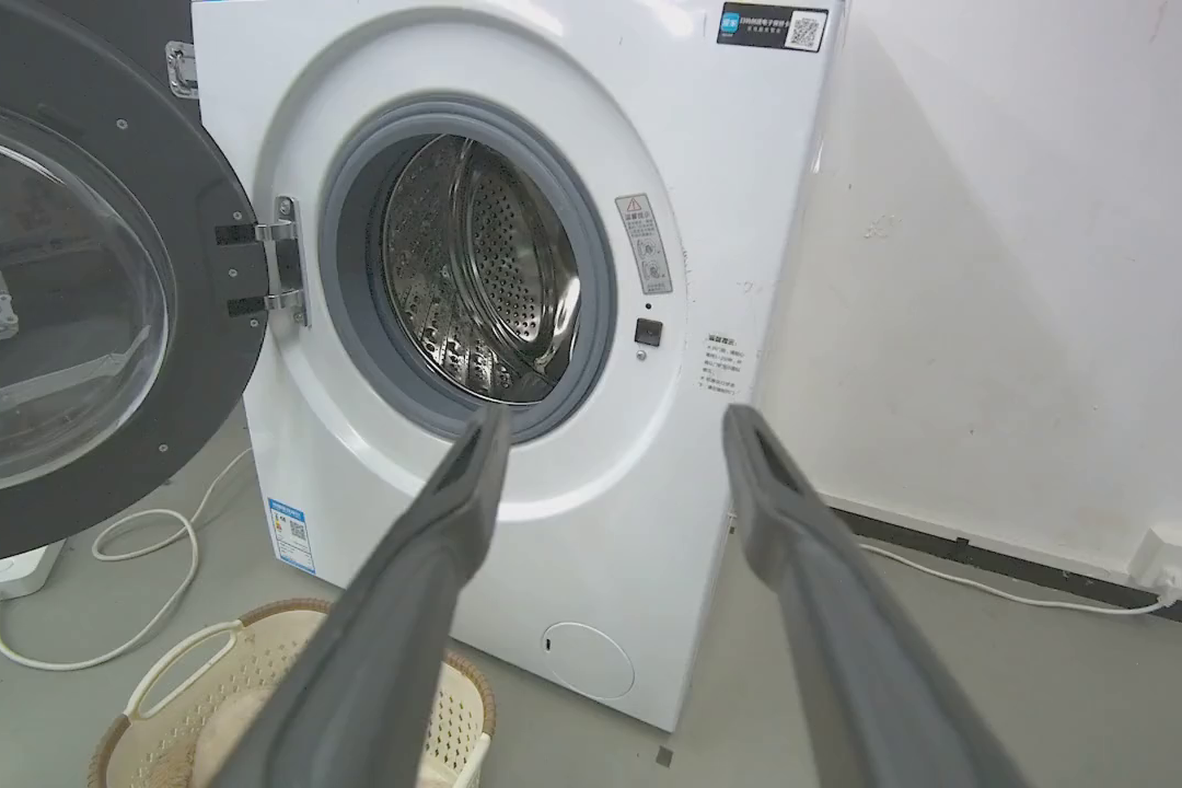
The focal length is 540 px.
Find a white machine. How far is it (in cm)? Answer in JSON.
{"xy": [417, 96], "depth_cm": 46.8}
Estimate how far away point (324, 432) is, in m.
0.638
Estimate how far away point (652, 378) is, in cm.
47.4
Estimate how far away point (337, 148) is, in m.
0.519
